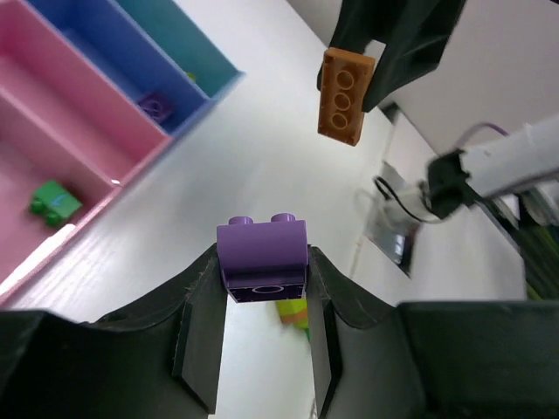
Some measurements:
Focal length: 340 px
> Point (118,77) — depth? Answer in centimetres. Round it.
Approx. 39 centimetres.
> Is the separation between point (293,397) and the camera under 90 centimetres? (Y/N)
Y.
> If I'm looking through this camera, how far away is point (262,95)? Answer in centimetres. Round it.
Approx. 54 centimetres.
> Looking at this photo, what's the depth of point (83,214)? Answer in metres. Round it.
Approx. 0.32 metres.
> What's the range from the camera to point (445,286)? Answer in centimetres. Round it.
Approx. 68 centimetres.
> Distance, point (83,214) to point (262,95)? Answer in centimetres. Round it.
Approx. 33 centimetres.
